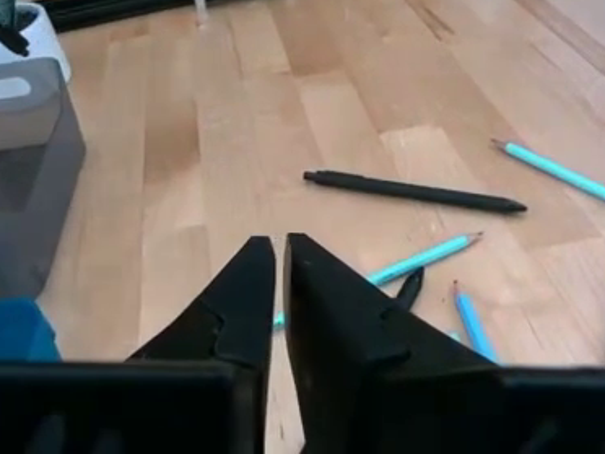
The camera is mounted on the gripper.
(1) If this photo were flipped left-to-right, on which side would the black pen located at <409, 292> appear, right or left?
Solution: Left
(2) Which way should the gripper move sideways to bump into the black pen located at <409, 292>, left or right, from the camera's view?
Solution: Right
